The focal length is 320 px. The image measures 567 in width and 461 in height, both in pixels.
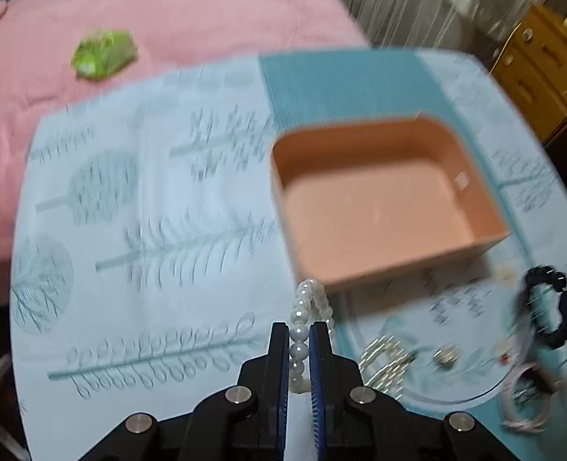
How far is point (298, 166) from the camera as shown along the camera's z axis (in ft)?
0.913

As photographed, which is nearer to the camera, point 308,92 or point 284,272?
point 284,272

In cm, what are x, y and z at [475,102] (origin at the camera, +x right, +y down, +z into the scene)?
(25.9, -18.0, 35.5)

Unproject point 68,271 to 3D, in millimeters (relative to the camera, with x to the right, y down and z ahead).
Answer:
(-192, 33, 237)

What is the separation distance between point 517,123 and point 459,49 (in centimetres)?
75.4

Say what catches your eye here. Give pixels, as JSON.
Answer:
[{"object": "white bead bracelet", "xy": [302, 316]}]

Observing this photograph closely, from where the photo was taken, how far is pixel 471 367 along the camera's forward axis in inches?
8.49

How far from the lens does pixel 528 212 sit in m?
0.285

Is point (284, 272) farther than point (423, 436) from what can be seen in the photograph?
Yes

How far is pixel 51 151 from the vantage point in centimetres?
29.4

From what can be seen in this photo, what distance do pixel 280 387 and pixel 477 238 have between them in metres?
0.249

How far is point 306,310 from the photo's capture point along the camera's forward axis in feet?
0.461

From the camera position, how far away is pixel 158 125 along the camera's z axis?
0.306 m

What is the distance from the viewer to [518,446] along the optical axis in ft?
0.593

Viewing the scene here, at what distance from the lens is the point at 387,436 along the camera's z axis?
59 mm

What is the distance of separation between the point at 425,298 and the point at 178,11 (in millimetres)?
820

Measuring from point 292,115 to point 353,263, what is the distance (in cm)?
16.6

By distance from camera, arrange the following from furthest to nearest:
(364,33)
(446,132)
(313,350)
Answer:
(364,33)
(446,132)
(313,350)
